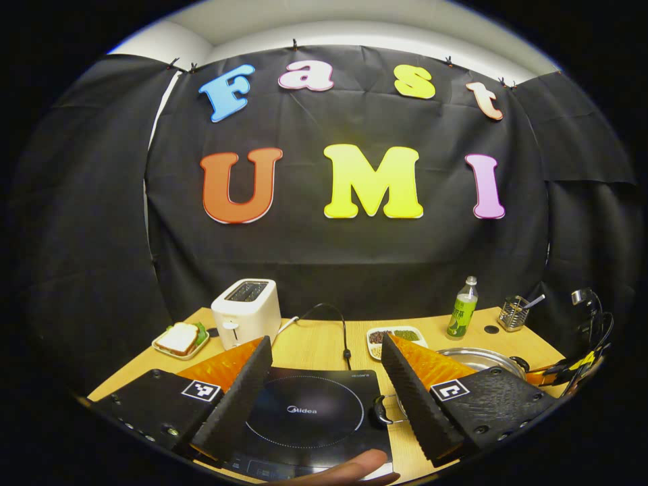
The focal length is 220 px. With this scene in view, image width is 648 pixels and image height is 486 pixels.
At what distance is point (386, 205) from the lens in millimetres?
714

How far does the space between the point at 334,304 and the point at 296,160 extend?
589 mm

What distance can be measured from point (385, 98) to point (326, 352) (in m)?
1.019

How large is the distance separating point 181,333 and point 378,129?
0.976 meters

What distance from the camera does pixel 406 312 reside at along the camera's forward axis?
73.3 cm

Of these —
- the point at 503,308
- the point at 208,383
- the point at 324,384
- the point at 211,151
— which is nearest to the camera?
the point at 208,383

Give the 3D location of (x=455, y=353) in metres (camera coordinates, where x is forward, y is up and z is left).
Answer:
(0.336, -0.265, -0.277)

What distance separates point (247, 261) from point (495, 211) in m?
0.975

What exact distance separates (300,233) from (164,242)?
21.86 inches

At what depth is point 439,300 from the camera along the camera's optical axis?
2.337 ft

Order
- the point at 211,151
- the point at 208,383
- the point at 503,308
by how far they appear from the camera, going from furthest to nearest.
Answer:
the point at 211,151 → the point at 503,308 → the point at 208,383

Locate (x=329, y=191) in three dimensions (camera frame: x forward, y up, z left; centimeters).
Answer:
(71.2, 19.9, -1.6)

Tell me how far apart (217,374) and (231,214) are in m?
0.713

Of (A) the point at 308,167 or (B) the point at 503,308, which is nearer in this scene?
(B) the point at 503,308

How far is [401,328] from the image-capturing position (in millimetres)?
529

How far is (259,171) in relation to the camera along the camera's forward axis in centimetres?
70.2

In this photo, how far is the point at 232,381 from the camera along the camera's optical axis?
76mm

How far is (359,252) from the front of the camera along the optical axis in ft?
2.368

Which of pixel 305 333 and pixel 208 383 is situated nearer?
pixel 208 383

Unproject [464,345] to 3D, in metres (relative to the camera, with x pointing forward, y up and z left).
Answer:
(0.408, -0.298, -0.359)

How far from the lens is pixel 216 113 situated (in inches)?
26.55

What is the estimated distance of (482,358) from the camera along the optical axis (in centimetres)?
30.0

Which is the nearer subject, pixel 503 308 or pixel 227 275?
pixel 503 308
